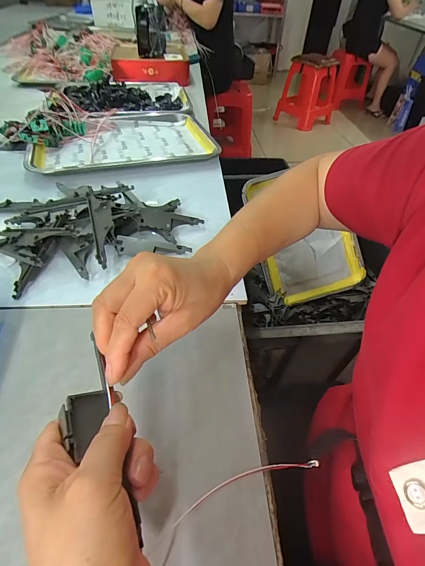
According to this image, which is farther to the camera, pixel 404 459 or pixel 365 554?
pixel 365 554

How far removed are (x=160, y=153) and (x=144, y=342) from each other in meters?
0.508

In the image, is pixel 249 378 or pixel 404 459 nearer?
pixel 404 459

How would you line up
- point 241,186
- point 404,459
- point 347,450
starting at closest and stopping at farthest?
point 404,459, point 347,450, point 241,186

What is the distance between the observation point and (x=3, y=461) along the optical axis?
0.817 feet

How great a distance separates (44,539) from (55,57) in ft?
4.103

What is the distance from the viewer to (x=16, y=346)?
0.323 metres

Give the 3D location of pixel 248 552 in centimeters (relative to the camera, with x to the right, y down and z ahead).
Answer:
(2.5, 18.6, 21.7)

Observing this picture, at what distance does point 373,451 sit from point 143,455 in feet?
0.472

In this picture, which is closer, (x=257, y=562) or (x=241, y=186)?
(x=257, y=562)

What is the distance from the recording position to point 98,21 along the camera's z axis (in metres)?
1.621

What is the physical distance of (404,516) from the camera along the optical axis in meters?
0.178

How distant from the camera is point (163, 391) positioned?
0.294 metres

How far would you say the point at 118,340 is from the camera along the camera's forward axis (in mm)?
208

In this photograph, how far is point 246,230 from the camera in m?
0.302

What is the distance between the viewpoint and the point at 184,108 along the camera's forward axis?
789mm

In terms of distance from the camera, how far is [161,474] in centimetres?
24.6

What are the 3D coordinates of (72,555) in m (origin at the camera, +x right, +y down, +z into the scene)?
(-0.058, 0.114, 0.132)

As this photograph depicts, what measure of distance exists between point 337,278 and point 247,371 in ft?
2.047

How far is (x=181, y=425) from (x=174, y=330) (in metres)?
0.099

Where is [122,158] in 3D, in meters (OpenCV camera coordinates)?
(-0.174, -0.240, 0.606)

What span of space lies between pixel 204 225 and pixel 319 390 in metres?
0.447

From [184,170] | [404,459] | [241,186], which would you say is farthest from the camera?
[241,186]
